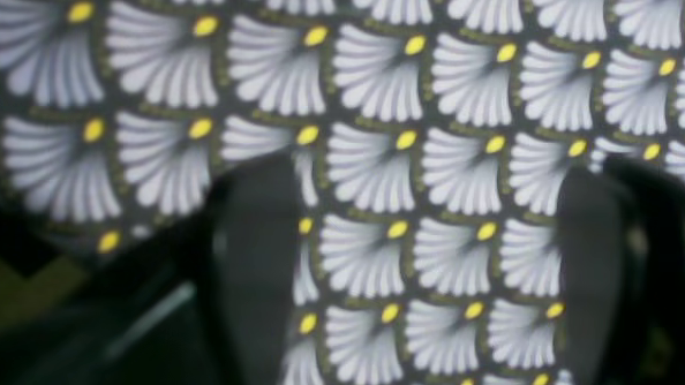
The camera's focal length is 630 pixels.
shallower of point (x=682, y=136) and point (x=36, y=4): point (x=36, y=4)
range to point (x=80, y=191): 0.174 m
point (x=143, y=185) ↔ point (x=347, y=167) distance: 0.055 m
3D dist point (x=682, y=136) to point (x=80, y=191): 0.180 m
